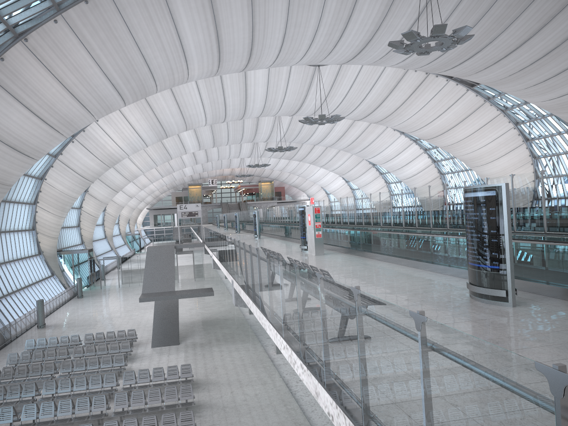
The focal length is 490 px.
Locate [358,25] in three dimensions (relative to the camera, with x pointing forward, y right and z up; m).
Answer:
(28.96, 4.39, 11.06)

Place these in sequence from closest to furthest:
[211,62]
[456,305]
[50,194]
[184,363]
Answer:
[456,305] → [184,363] → [211,62] → [50,194]

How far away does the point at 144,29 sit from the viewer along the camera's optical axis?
81.1ft

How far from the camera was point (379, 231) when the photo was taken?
49.7 feet

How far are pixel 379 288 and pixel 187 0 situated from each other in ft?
65.1

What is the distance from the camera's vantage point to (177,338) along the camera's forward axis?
26.5 m

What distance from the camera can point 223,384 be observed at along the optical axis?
765 inches

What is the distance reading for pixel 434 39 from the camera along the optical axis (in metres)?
22.7

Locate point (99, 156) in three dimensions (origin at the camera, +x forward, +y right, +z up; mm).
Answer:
(43917, -16516, 5026)

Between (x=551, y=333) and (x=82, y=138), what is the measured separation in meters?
41.4

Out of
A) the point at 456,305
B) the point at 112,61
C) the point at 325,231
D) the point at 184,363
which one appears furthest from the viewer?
the point at 112,61

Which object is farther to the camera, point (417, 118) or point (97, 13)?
point (417, 118)

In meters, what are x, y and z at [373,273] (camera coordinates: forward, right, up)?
(12.25, 2.22, -1.50)

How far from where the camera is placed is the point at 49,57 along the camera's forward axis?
2360cm

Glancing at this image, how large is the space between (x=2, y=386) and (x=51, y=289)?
2651cm

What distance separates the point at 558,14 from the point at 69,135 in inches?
1181

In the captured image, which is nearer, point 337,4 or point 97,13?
point 97,13

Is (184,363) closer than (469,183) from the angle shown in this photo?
No

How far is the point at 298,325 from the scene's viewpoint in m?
5.43

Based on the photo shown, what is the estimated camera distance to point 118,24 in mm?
23838

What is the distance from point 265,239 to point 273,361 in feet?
33.4

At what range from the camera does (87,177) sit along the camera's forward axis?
148 feet

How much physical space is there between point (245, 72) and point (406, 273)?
3361cm
